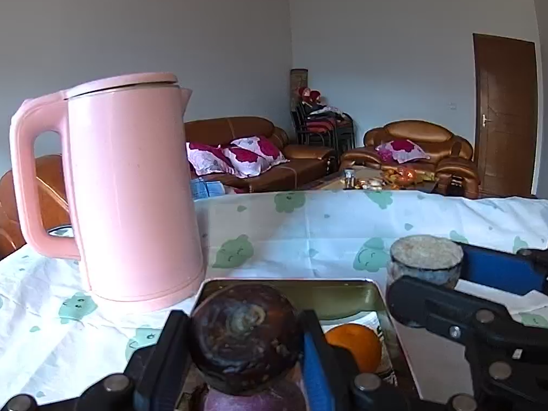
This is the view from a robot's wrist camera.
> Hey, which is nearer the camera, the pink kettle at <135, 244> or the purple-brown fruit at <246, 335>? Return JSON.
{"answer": "purple-brown fruit"}
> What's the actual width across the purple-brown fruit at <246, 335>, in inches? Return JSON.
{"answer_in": 1.4}
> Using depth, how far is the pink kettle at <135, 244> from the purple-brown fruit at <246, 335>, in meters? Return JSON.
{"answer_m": 0.231}
